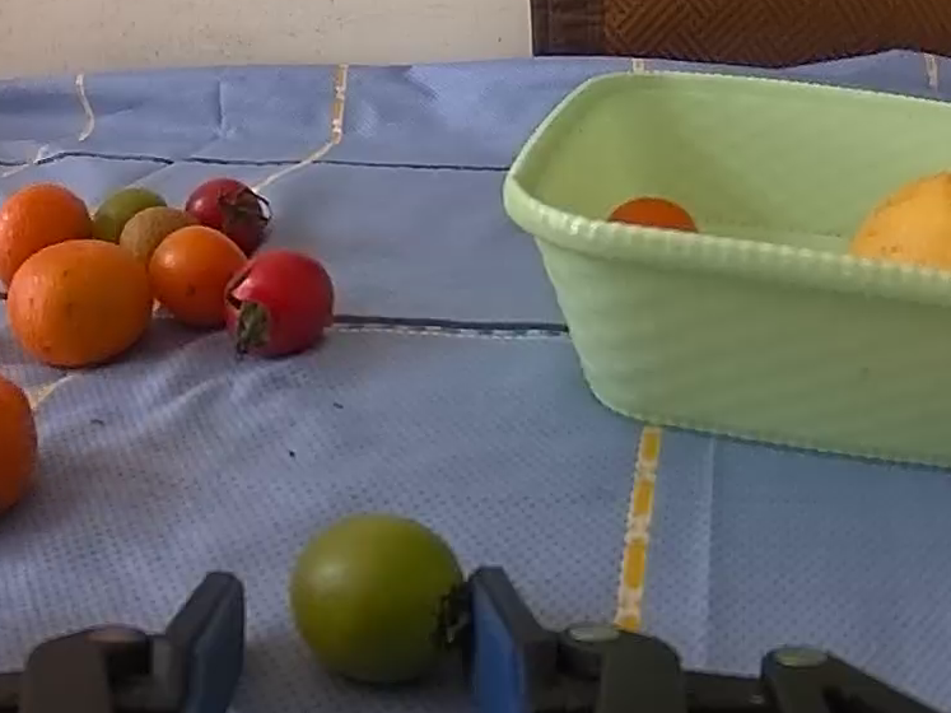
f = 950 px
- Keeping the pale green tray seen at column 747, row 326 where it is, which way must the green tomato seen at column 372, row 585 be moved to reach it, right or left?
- Right.
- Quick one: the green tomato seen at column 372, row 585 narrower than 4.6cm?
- Yes.
